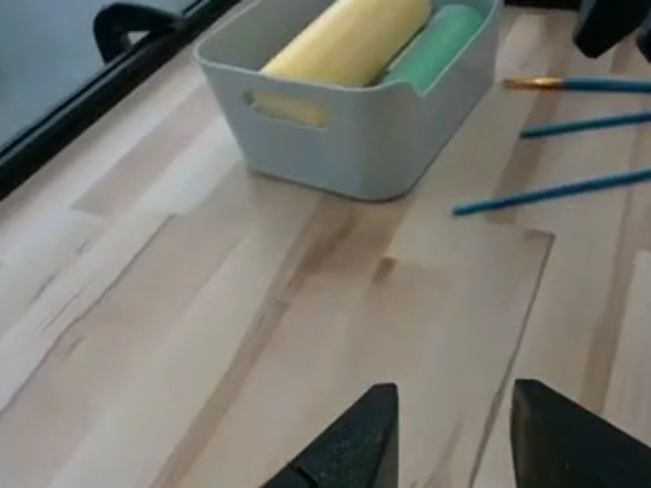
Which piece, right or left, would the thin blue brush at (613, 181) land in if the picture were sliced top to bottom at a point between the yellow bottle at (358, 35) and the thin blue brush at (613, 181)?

right

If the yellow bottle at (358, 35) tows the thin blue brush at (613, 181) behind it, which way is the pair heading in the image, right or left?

left

